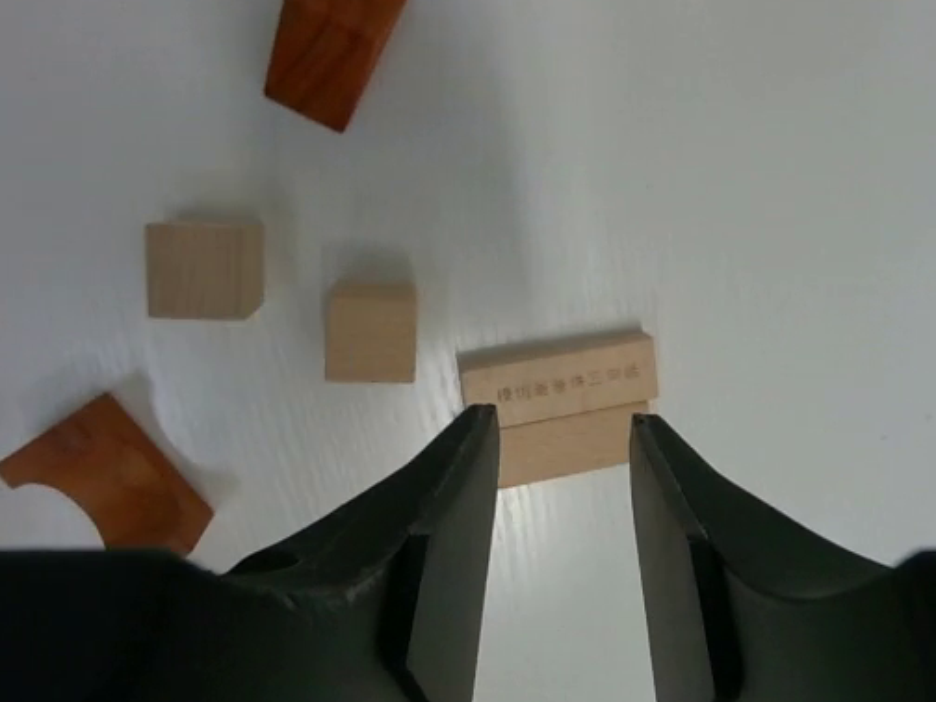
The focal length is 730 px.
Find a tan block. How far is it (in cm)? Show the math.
Position in the image: (587, 374)
Opposite edges: (465, 395), (654, 367)
Size in pixels = √((654 - 465)² + (395 - 367)²) = 191 px
Real size ≈ 7.3 cm
Distance = focal length × real size / size in pixels = 730 × 7.3 / 191 = 27.9 cm
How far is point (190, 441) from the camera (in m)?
0.267
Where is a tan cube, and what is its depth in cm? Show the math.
Position in the image: (205, 266)
Opposite edges: (204, 223), (204, 318)
Size in pixels = 318 - 223 = 95 px
Real size ≈ 3.0 cm
Distance = focal length × real size / size in pixels = 730 × 3.0 / 95 = 23.1 cm
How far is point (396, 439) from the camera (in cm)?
28.3
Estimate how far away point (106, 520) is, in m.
0.255
